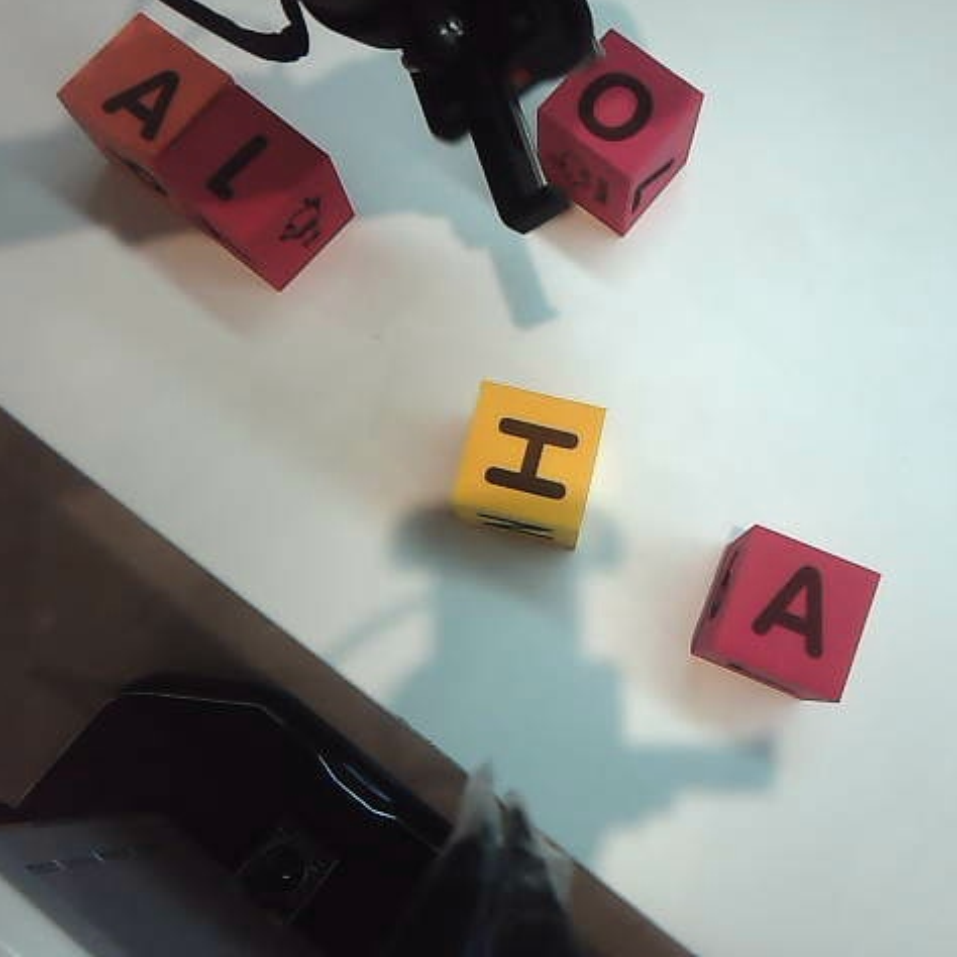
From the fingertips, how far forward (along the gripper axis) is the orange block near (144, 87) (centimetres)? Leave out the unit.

34.4

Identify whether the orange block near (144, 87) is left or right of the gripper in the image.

left

